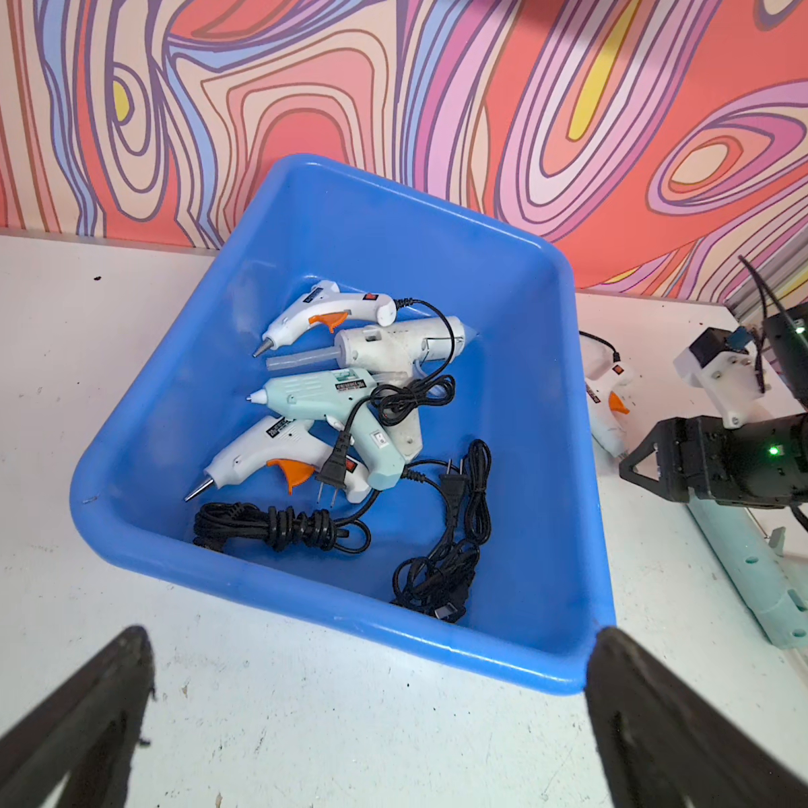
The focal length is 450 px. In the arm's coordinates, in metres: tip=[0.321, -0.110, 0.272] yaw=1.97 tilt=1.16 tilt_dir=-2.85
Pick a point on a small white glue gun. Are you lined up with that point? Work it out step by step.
Small white glue gun: pixel (327, 307)
Going straight down, the gripper lands at: (274, 739)
Offset right in the picture ≈ 0.010 m
Offset up in the picture ≈ 0.344 m
Picture right, in the arm's axes = (cos(yaw), sin(yaw)) = (cos(1.97), sin(1.97)) = (-0.389, 0.921)
Picture up, in the arm's axes = (-sin(yaw), cos(yaw)) = (-0.921, -0.389)
Move = offset right × picture right + offset up × picture up = 0.010 × (-0.389, 0.921) + 0.344 × (-0.921, -0.389) = (-0.321, -0.125) m
New position = tip + move = (0.321, -0.110) + (-0.321, -0.125) = (0.000, -0.235) m
Distance to move = √((-0.321)² + (-0.125)²) = 0.344 m
Lined up (within 0.02 m)? 0.344 ≥ 0.02, so no
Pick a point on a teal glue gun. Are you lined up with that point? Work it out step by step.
Teal glue gun: pixel (322, 394)
Going straight down, the gripper lands at: (274, 739)
Offset right in the picture ≈ 0.010 m
Offset up in the picture ≈ 0.225 m
Picture right, in the arm's axes = (cos(yaw), sin(yaw)) = (cos(1.97), sin(1.97)) = (-0.389, 0.921)
Picture up, in the arm's axes = (-sin(yaw), cos(yaw)) = (-0.921, -0.389)
Move = offset right × picture right + offset up × picture up = 0.010 × (-0.389, 0.921) + 0.225 × (-0.921, -0.389) = (-0.211, -0.078) m
New position = tip + move = (0.321, -0.110) + (-0.211, -0.078) = (0.110, -0.188) m
Distance to move = √((-0.211)² + (-0.078)²) = 0.225 m
Lined up (within 0.02 m)? 0.225 ≥ 0.02, so no
